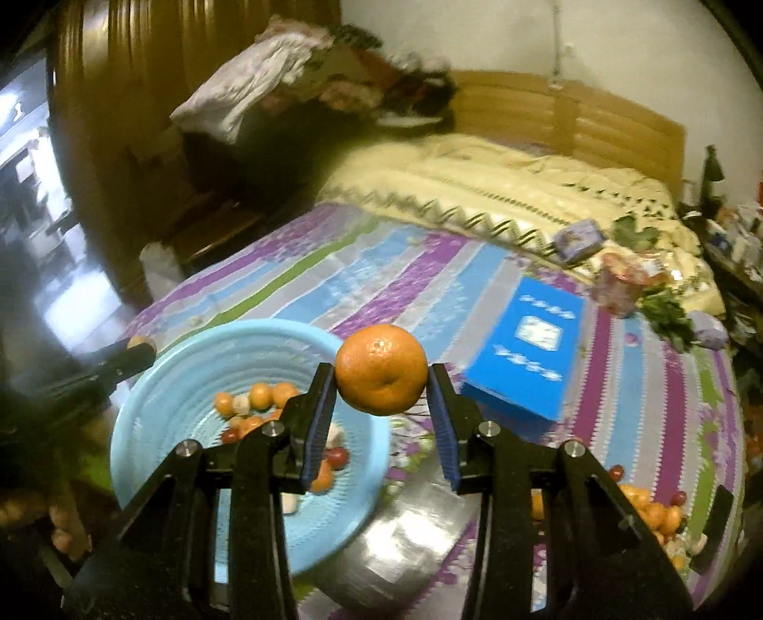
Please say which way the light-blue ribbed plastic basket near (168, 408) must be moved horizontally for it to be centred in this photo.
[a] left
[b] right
b
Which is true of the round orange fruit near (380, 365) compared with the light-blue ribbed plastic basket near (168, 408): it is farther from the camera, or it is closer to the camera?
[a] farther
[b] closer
b
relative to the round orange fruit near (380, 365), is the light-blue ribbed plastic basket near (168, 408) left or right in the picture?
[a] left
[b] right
a
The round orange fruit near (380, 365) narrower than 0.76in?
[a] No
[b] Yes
a
